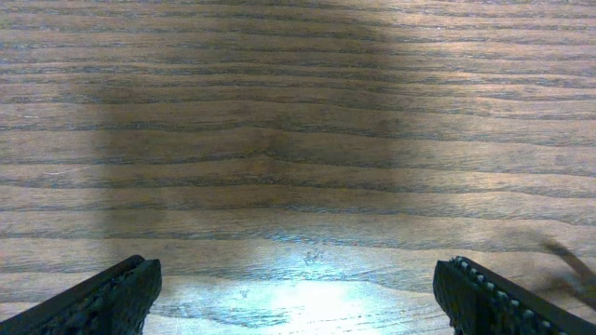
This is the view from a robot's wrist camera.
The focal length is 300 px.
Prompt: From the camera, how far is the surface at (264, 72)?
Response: It's roughly 12.0 cm from the lens.

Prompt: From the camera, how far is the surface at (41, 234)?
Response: It's roughly 11.3 cm from the lens.

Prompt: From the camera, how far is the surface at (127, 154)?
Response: It's roughly 11.5 cm from the lens.

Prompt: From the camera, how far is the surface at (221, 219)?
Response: It's roughly 12.0 cm from the lens.

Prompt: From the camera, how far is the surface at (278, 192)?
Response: It's roughly 12.2 cm from the lens.

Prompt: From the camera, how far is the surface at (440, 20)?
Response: It's roughly 12.8 cm from the lens.

